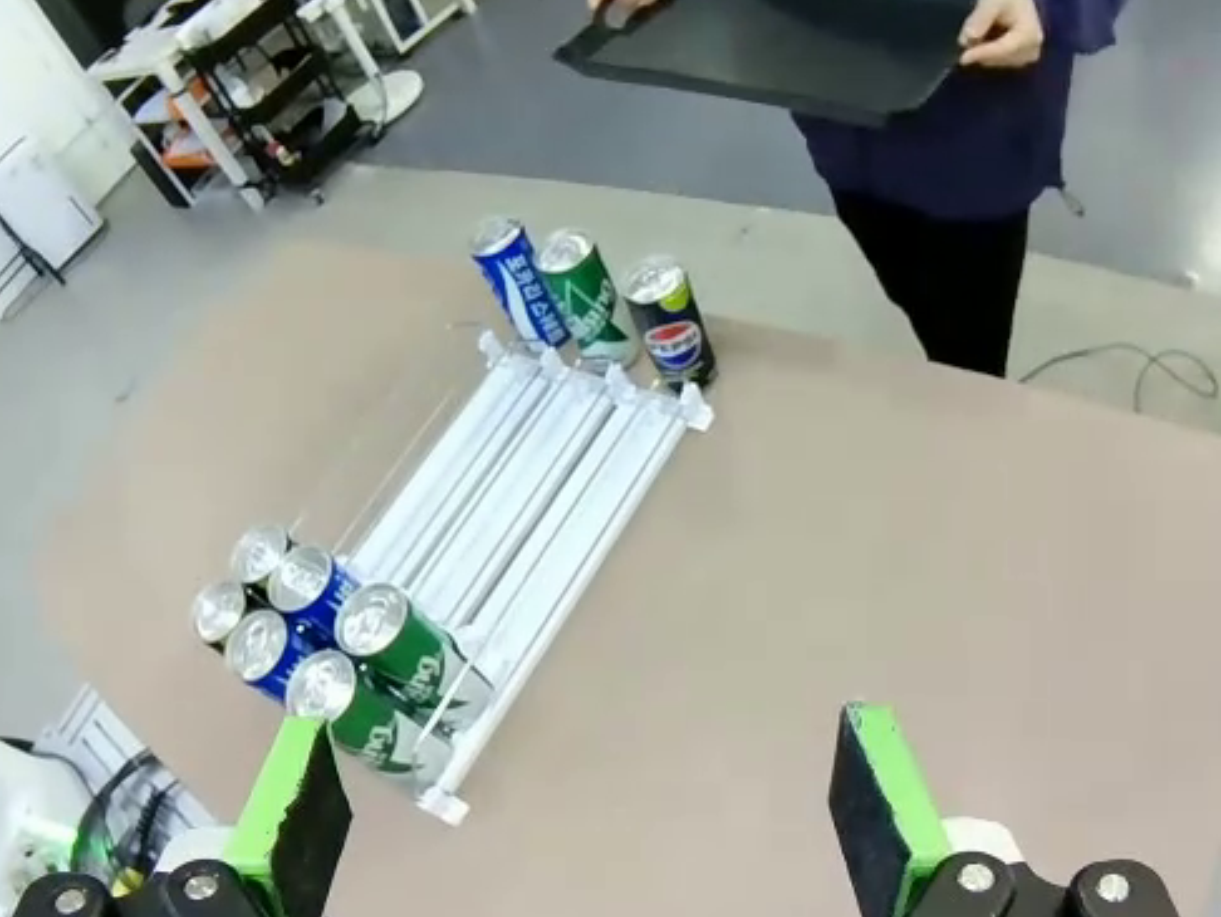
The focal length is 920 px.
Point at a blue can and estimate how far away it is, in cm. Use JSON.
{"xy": [501, 249], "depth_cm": 76.1}
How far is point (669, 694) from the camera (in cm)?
61.0
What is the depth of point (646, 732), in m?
0.600
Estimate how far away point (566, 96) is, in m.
2.821
